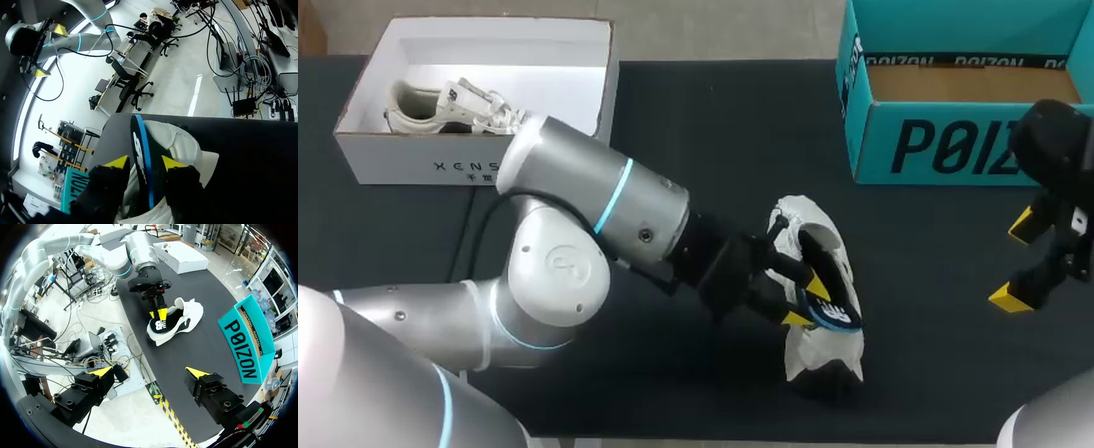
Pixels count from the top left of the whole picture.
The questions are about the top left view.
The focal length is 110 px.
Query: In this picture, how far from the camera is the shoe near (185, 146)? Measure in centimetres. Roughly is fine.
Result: 11
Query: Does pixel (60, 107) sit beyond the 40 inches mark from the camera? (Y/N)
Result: Y
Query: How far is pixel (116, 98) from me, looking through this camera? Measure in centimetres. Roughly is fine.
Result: 315
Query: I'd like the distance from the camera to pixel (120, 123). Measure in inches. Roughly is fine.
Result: 21
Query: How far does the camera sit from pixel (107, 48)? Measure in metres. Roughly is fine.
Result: 0.49
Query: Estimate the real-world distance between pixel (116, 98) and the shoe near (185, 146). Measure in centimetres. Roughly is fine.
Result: 321
